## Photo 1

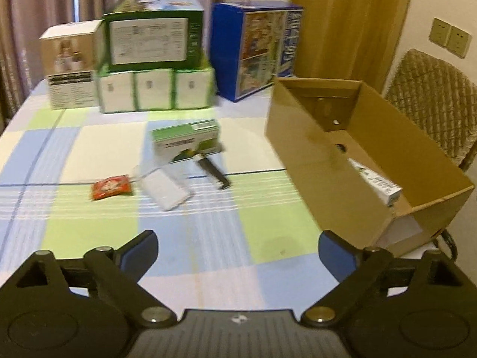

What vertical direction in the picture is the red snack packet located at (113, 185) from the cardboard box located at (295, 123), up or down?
down

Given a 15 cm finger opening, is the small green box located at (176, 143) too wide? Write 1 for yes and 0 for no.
0

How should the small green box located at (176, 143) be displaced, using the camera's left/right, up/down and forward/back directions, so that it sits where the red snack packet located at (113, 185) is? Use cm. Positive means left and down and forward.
9.2, 6.9, -5.1

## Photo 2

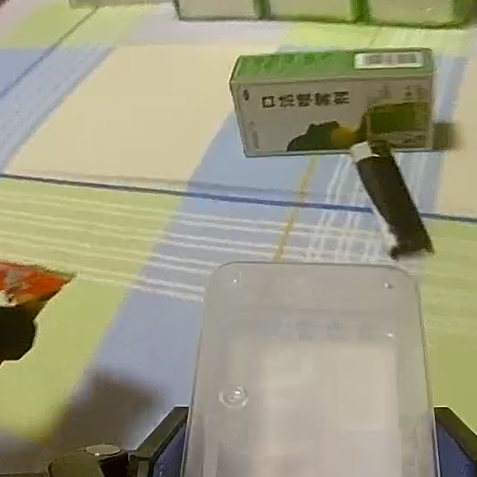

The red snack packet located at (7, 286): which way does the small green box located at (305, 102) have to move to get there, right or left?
left

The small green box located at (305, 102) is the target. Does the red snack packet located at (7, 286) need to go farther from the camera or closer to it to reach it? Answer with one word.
farther

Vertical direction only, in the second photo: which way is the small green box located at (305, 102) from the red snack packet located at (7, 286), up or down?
up

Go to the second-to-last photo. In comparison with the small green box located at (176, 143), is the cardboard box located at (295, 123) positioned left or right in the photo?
right

